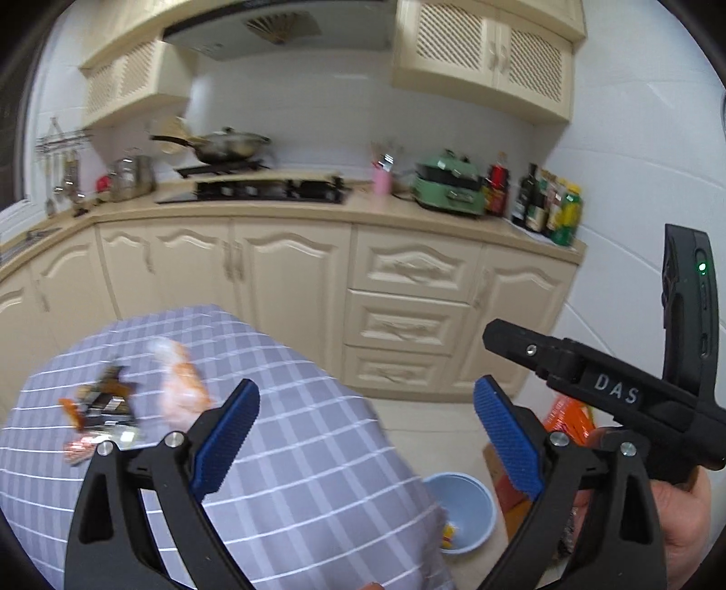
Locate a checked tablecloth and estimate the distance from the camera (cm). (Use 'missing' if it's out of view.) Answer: (295, 436), 24.6 centimetres
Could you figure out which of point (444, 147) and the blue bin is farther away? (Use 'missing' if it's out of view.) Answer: Point (444, 147) is more distant.
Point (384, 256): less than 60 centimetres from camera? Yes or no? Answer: No.
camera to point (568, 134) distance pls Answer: Its depth is about 76.8 centimetres.
